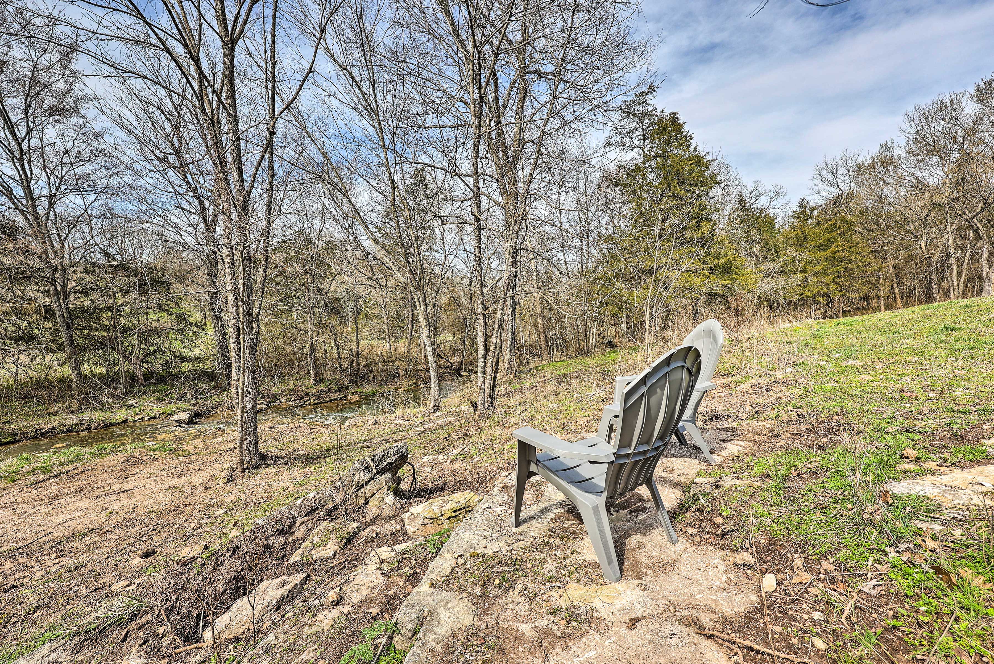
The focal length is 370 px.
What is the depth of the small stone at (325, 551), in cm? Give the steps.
Edge pixels: (310, 558), (341, 543)
Physical size ≈ 26.2 cm
Apparent size = √((341 − 310)² + (558 − 543)²) = 34 px
Distance from the camera = focal length × physical size / apparent size = 370 × 26.2 / 34 = 285.1 cm
